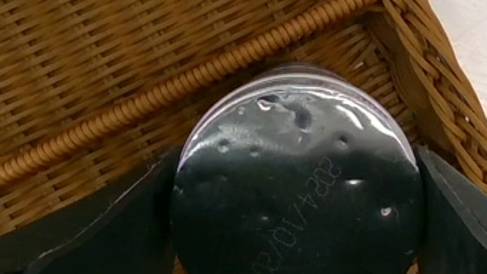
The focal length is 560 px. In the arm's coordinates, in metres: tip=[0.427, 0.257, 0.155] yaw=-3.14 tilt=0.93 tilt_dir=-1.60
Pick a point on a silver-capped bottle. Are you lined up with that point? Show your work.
Silver-capped bottle: pixel (297, 199)
Going straight down, the gripper lands at: (299, 163)
Error right in the picture ~ -0.001 m
Error up in the picture ~ -0.006 m
Picture right, in the arm's axes = (cos(yaw), sin(yaw)) = (cos(-3.14), sin(-3.14)) = (-1.000, -0.002)
Picture up, in the arm's axes = (-sin(yaw), cos(yaw)) = (0.002, -1.000)
Move = error right * picture right + error up * picture up = -0.001 * (-1.000, -0.002) + (-0.006) * (0.002, -1.000) = (0.001, 0.006) m
Target = tip + move = (0.427, 0.257) + (0.001, 0.006) = (0.428, 0.263) m
Length of the move = sqrt(0.001**2 + 0.006**2) = 0.006 m
Lined up (within 0.02 m)? 0.006 < 0.02, so yes
